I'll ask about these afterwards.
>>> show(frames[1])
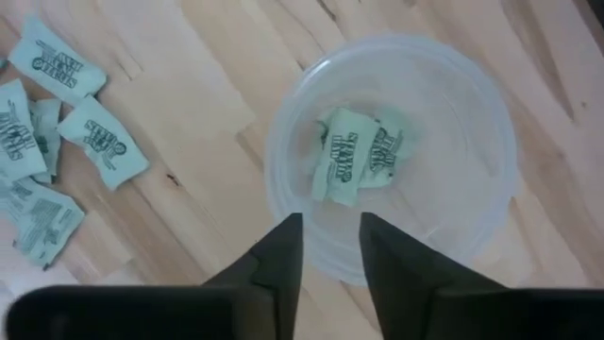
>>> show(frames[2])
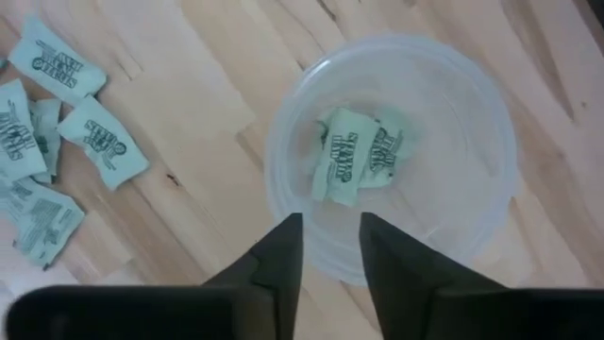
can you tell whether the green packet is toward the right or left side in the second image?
Left

